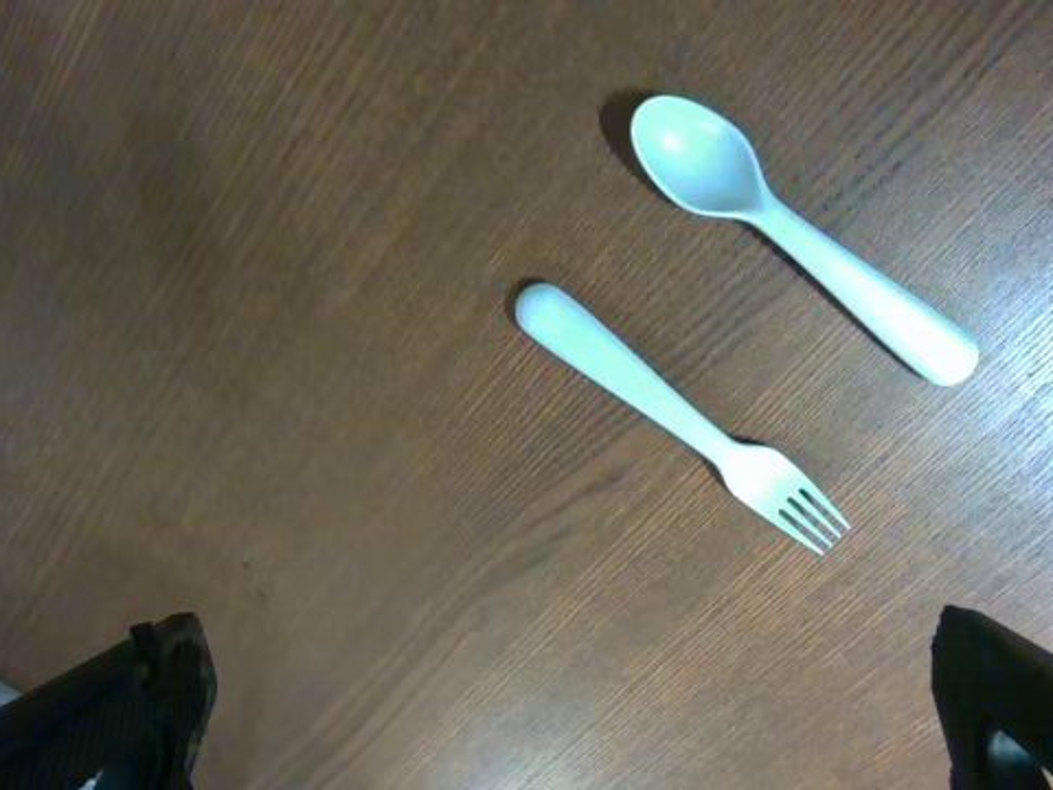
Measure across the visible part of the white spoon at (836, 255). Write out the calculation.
True span ≈ 15.7 cm
Edge pixels: (635, 116), (977, 354)
Span in pixels = √((977 − 635)² + (354 − 116)²) = 417 px
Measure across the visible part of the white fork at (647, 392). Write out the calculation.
True span ≈ 16.7 cm
Edge pixels: (520, 297), (840, 536)
Span in pixels = √((840 − 520)² + (536 − 297)²) = 399 px
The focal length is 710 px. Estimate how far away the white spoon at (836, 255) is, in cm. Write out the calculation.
Distance from the camera = focal length × true span ÷ span in pixels = 710 × 15.7 ÷ 417 = 26.7 cm
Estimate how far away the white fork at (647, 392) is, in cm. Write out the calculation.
Distance from the camera = focal length × true span ÷ span in pixels = 710 × 16.7 ÷ 399 = 29.7 cm
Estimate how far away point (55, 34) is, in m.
0.277
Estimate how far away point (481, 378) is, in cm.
29.8
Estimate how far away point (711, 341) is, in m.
0.284
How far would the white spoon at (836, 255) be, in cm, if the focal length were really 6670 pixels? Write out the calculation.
Distance from the camera = focal length × true span ÷ span in pixels = 6670 × 15.7 ÷ 417 = 251.1 cm
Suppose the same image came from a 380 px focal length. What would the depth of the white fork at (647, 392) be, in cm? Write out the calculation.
Distance from the camera = focal length × true span ÷ span in pixels = 380 × 16.7 ÷ 399 = 15.9 cm
